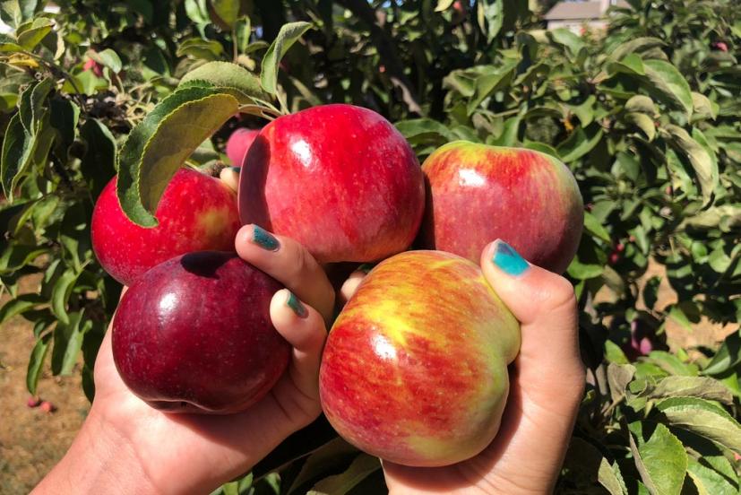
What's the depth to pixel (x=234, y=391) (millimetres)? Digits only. 335
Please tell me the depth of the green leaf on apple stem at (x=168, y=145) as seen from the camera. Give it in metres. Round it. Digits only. 0.31
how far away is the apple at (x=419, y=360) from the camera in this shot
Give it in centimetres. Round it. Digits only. 32
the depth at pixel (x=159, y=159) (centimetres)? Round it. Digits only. 31
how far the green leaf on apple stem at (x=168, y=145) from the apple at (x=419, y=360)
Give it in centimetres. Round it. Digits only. 13
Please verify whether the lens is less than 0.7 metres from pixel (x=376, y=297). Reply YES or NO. YES.
